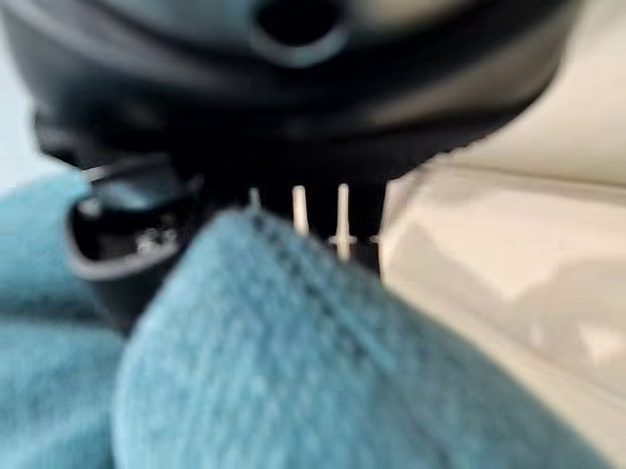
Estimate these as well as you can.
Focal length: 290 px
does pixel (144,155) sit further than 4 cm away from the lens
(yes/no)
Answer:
yes
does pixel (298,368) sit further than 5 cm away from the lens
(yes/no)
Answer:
yes
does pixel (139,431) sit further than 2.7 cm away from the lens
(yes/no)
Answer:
yes
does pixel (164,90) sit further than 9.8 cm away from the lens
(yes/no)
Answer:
no
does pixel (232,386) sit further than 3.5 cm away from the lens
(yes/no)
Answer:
yes
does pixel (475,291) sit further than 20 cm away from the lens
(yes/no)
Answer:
yes
